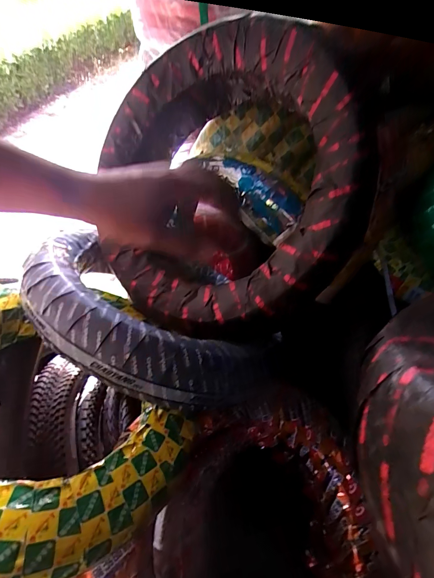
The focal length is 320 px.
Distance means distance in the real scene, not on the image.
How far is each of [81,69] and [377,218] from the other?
2.573m

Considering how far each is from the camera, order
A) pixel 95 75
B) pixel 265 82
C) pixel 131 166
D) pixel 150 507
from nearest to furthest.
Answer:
pixel 131 166, pixel 150 507, pixel 265 82, pixel 95 75

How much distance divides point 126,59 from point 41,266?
2.058m

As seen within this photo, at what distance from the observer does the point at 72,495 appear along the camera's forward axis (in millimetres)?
299

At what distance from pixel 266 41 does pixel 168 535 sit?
662mm

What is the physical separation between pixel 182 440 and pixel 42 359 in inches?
15.06

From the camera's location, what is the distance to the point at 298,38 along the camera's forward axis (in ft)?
1.183

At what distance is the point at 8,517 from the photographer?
27.3 cm

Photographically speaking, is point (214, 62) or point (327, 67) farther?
point (214, 62)

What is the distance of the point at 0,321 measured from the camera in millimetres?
434

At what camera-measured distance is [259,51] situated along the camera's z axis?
39.7 cm

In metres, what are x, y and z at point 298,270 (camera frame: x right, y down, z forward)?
(0.094, -0.022, 0.374)

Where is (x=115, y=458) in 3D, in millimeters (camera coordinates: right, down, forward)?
(-107, 179, 341)

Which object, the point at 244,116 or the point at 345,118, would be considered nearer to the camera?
the point at 345,118

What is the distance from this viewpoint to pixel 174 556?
42.5 centimetres

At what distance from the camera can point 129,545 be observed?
0.384m

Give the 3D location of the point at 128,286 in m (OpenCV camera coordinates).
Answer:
(-0.138, -0.004, 0.501)

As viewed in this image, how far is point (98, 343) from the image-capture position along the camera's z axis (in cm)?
34.3

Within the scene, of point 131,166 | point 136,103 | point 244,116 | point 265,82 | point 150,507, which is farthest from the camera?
point 244,116

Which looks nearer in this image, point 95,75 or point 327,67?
point 327,67

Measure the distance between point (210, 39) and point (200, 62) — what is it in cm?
3.1

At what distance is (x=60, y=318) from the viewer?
351 mm

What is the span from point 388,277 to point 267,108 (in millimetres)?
383
